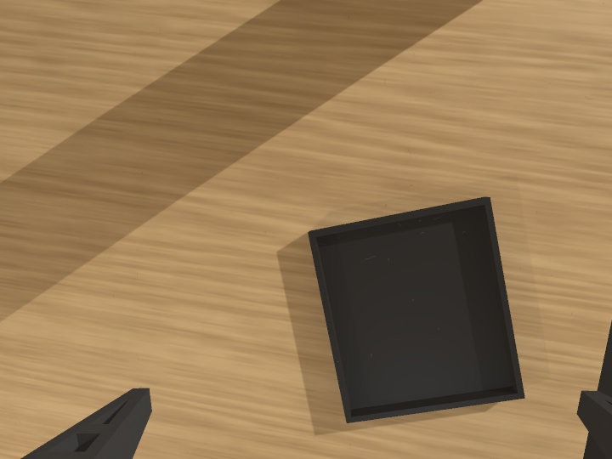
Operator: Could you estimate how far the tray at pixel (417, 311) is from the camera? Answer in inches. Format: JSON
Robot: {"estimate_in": 15.1}
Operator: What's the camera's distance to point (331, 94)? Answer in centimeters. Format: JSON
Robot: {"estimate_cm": 37.7}
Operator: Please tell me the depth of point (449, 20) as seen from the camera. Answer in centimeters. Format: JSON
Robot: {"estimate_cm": 36.2}
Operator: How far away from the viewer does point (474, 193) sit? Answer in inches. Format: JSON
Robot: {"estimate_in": 14.7}
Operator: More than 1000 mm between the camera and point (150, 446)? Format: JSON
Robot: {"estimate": false}
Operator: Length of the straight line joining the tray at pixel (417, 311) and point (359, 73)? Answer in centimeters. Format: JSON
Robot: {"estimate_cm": 21.5}
